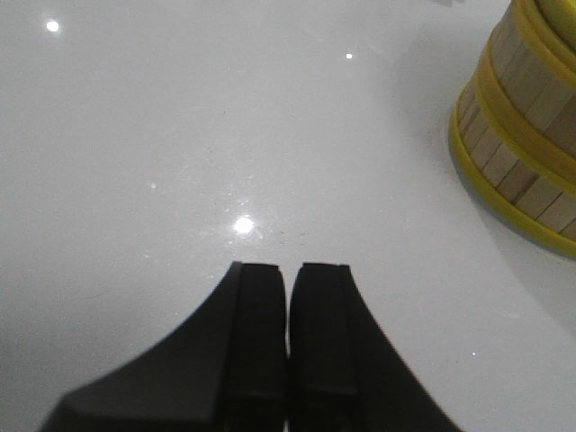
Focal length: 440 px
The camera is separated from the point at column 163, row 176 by 33.7 cm.
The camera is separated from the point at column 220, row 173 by 34.5 cm.
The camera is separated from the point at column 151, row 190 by 32.9 cm.
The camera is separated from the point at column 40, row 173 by 32.8 cm.
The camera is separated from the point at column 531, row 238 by 33.7 cm.
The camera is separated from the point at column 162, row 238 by 30.6 cm.
